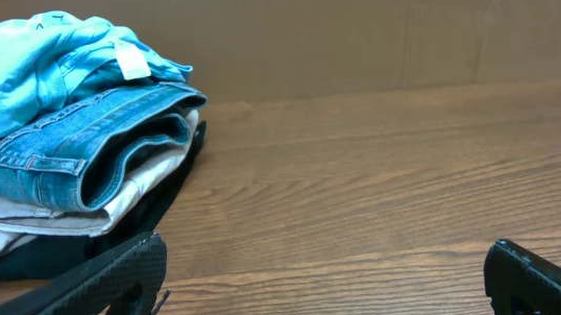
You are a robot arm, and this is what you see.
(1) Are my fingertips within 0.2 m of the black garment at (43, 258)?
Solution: No
